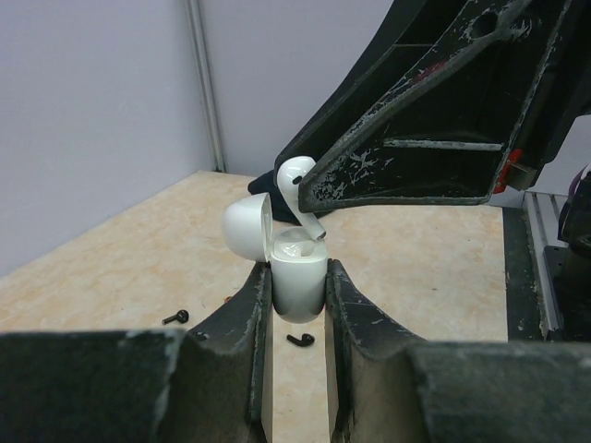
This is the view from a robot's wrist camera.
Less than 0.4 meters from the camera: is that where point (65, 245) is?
Nope
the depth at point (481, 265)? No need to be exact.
Around 0.51 meters
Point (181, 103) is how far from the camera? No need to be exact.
Around 0.84 meters
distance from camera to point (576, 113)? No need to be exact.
Around 0.13 meters
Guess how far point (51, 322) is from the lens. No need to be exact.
Around 0.46 meters
